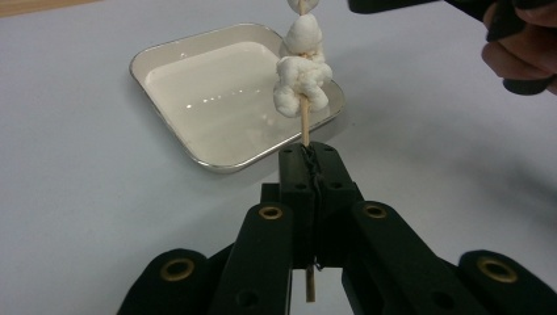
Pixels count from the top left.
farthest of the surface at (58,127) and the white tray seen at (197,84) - The white tray seen at (197,84).
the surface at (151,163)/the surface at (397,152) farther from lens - The surface at (397,152).
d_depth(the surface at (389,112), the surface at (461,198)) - 1.9 inches.
